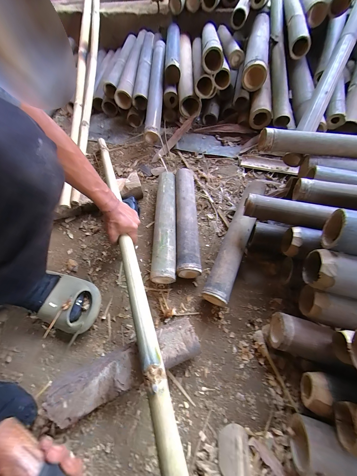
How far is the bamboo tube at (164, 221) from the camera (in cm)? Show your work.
Edge pixels: (162, 172), (162, 284)
Real span ≈ 31.5 cm
Span in the image = 284 - 172 = 112 px
Focal length ≈ 190 px
Distance = focal length × real span / span in the image = 190 × 31.5 / 112 = 53.4 cm
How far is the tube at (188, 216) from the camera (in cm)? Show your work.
Edge pixels: (188, 169), (188, 278)
Real span ≈ 31.1 cm
Span in the image = 278 - 169 = 109 px
Distance = focal length × real span / span in the image = 190 × 31.1 / 109 = 54.2 cm
